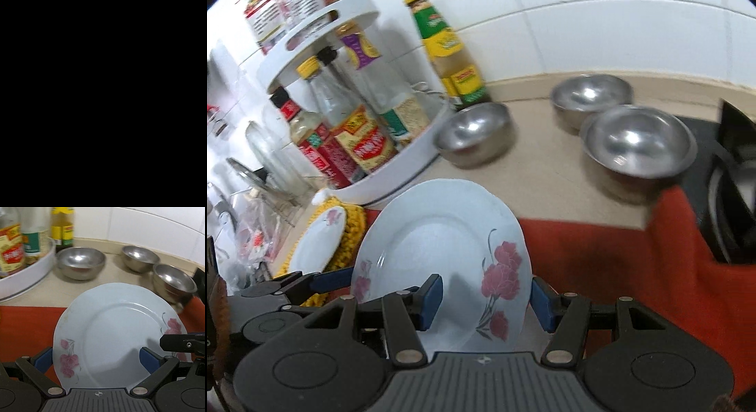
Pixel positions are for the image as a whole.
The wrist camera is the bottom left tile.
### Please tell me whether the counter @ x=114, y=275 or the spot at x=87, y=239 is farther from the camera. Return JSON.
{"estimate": "spot at x=87, y=239"}

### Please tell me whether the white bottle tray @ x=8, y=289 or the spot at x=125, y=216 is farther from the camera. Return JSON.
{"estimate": "spot at x=125, y=216"}

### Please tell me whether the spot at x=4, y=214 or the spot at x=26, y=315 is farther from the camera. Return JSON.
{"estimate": "spot at x=26, y=315"}

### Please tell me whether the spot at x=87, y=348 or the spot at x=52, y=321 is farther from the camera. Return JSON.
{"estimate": "spot at x=52, y=321"}

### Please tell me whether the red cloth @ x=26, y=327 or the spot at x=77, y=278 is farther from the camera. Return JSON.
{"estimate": "spot at x=77, y=278"}

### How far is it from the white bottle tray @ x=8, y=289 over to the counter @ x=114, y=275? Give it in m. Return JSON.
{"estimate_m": 0.259}

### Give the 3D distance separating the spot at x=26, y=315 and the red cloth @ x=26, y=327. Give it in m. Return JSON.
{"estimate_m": 0.028}

